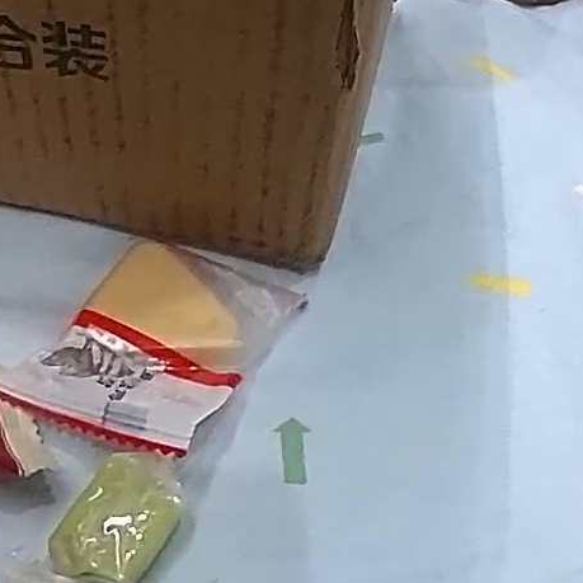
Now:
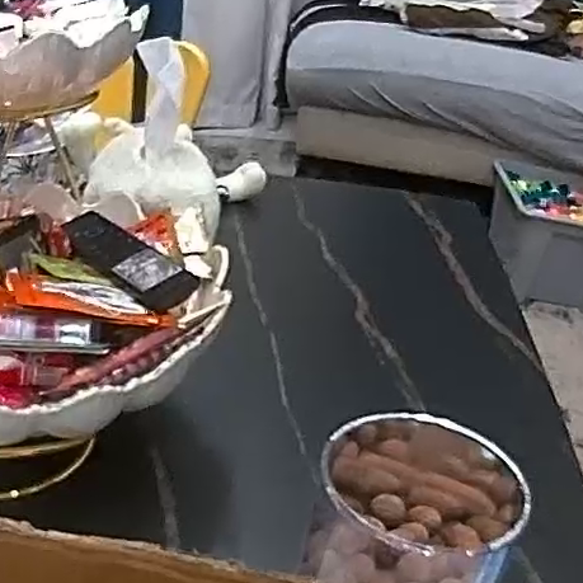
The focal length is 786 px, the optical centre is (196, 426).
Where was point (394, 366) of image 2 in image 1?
out of view
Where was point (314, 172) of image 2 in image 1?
out of view
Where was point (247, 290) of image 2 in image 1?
out of view
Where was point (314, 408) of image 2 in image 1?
out of view
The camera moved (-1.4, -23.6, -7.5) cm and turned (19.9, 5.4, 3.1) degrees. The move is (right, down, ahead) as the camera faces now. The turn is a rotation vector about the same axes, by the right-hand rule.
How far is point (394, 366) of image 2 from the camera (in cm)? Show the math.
Same point in image 1: out of view, so can't triangulate
Depth by eye ≈ 65.4 cm
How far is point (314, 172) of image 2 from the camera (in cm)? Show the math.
Same point in image 1: out of view, so can't triangulate
Depth by eye ≈ 185.9 cm
